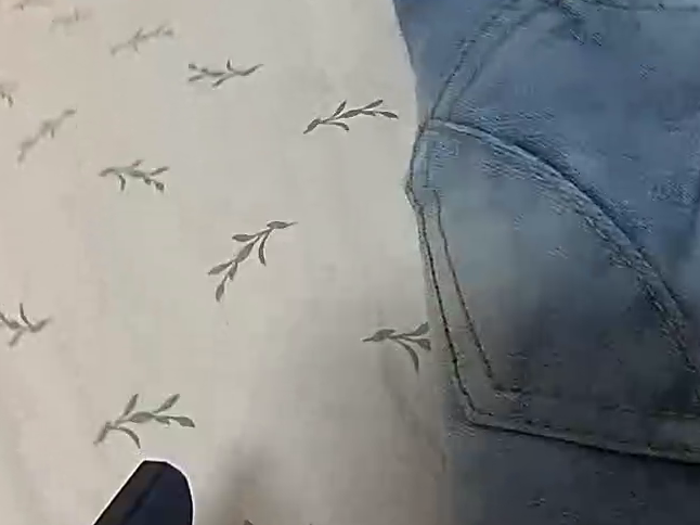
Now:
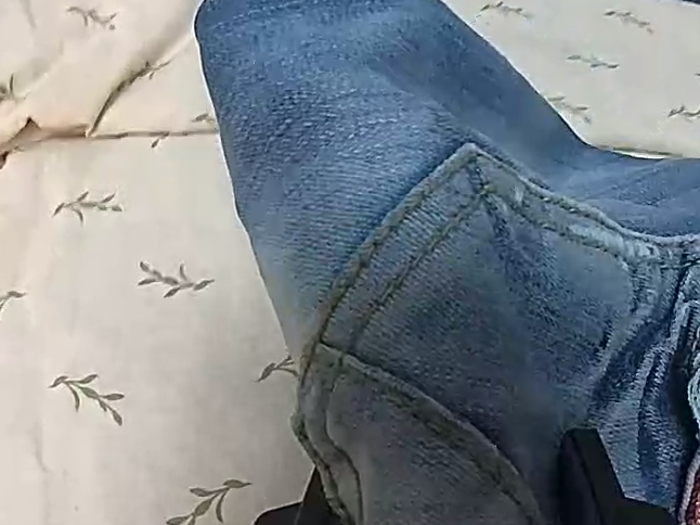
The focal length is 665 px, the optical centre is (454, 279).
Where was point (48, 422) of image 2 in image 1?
out of view
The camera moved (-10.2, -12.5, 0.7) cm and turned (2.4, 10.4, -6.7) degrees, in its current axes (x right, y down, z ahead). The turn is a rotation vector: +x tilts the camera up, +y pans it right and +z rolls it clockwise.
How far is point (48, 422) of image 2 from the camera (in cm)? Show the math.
Same point in image 1: out of view, so can't triangulate
Depth by eye ≈ 16.9 cm
